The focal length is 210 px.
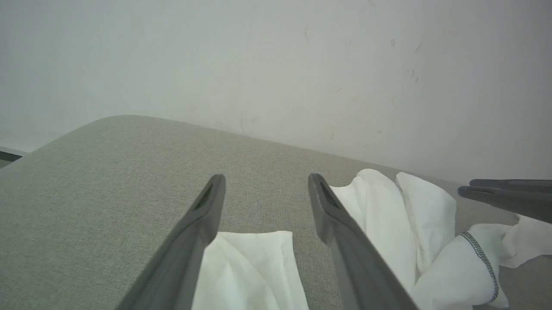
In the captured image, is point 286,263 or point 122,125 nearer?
point 286,263

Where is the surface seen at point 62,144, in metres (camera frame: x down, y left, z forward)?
(-0.008, 0.342, 0.329)

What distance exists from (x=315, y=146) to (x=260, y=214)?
403 mm

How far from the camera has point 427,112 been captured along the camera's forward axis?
562 mm

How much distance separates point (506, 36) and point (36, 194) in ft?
2.983

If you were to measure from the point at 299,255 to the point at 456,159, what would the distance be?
26.30 inches

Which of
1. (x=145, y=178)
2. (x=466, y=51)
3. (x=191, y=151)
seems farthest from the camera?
(x=466, y=51)

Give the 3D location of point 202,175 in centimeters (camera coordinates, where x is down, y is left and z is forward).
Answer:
(3.9, 10.4, 30.5)

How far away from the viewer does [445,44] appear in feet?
1.574

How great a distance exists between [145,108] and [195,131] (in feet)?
0.881

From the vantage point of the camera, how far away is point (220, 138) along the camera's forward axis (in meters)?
0.433

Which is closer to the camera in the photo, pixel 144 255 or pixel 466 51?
pixel 144 255

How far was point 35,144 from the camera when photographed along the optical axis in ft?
2.216

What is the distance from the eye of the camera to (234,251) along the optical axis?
8.19 inches

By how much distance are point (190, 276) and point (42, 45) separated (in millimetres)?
803

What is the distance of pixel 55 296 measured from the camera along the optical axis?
0.512 feet

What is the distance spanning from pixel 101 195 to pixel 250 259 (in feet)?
0.626

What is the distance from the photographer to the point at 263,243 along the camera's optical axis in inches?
8.64

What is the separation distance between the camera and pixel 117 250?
0.630ft

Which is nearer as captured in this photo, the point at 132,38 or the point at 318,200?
the point at 318,200

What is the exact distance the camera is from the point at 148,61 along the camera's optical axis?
0.533m

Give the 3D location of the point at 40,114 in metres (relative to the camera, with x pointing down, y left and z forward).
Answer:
(-0.108, 0.723, 0.620)

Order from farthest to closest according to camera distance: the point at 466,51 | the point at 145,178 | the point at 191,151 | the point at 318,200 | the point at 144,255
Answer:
the point at 466,51 → the point at 191,151 → the point at 145,178 → the point at 144,255 → the point at 318,200
